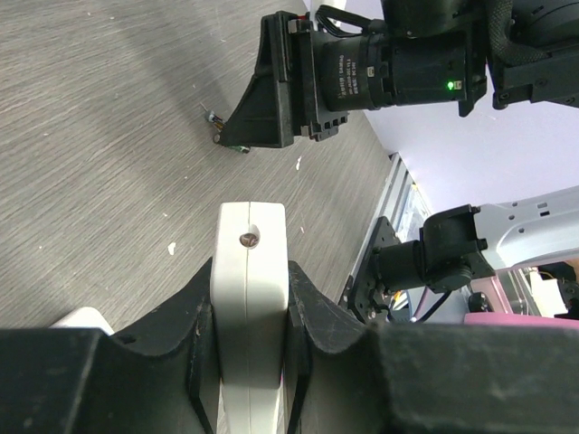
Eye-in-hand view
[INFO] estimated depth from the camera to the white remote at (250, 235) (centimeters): 11
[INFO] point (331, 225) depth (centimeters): 51
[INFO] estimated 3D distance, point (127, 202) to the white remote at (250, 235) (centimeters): 21
